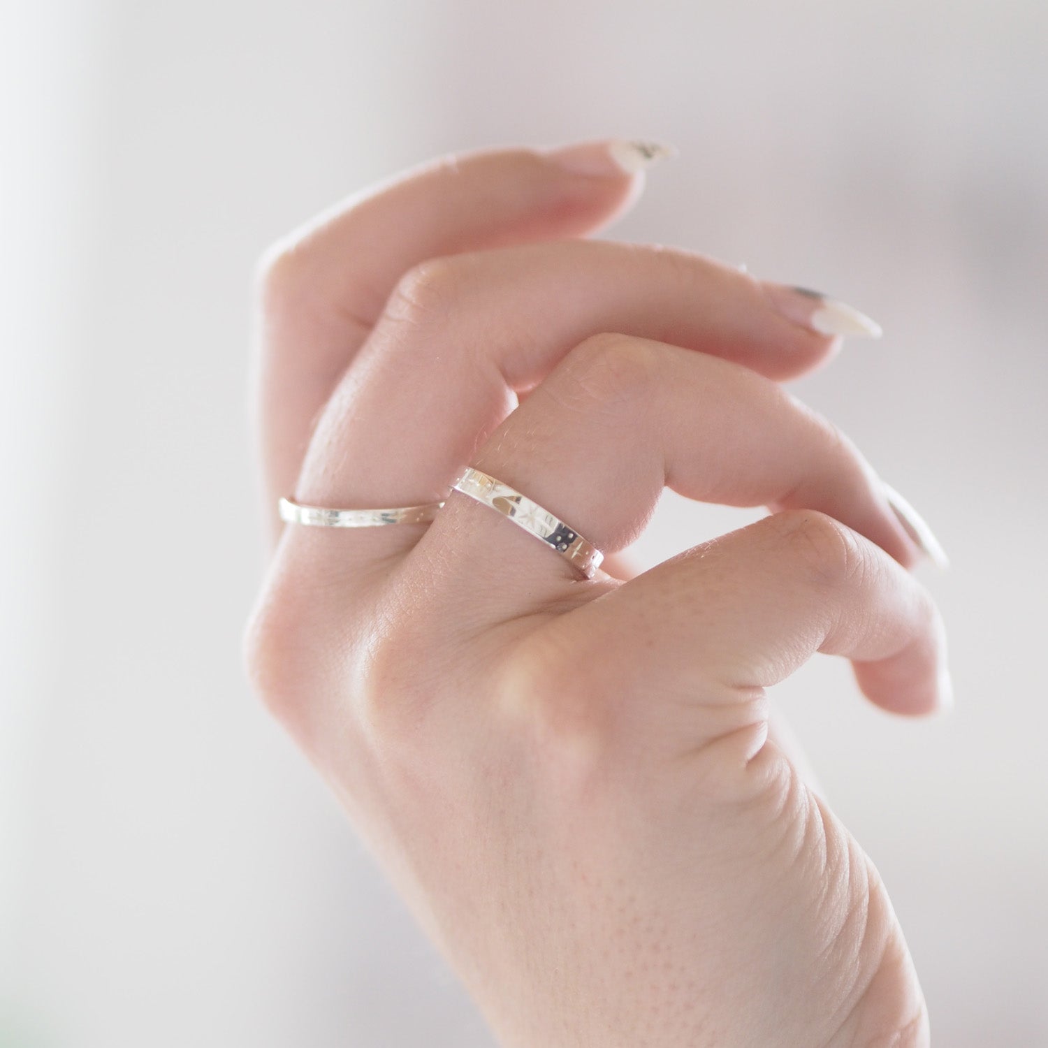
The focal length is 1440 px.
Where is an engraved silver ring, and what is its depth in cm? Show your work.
Position in the image: (355, 515)
Edge pixels: (280, 515), (435, 515)
Apparent size = 435 - 280 = 155 px
Physical size ~ 1.9 cm
Depth = focal length * physical size / apparent size = 1440 * 1.9 / 155 = 17.7 cm
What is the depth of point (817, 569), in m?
0.160
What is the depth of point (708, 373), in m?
0.169
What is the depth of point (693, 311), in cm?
17.9
